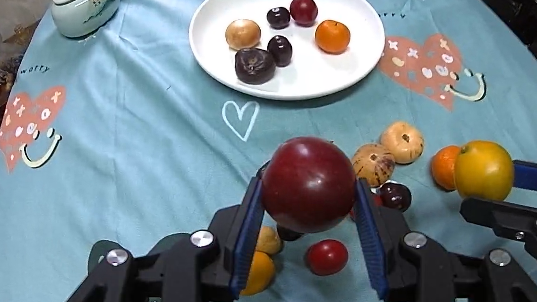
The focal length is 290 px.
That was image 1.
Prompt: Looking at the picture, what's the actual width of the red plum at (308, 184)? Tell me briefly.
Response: About 3.7 cm across.

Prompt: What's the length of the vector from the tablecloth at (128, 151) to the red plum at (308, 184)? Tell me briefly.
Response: Straight line: 26.0 cm.

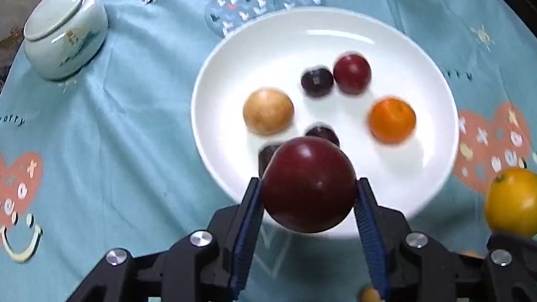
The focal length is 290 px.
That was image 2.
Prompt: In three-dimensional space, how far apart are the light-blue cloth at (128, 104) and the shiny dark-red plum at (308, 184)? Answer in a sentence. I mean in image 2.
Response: It's about 26.4 cm.

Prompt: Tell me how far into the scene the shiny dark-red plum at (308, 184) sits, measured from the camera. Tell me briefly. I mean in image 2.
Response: 10.3 cm from the camera.

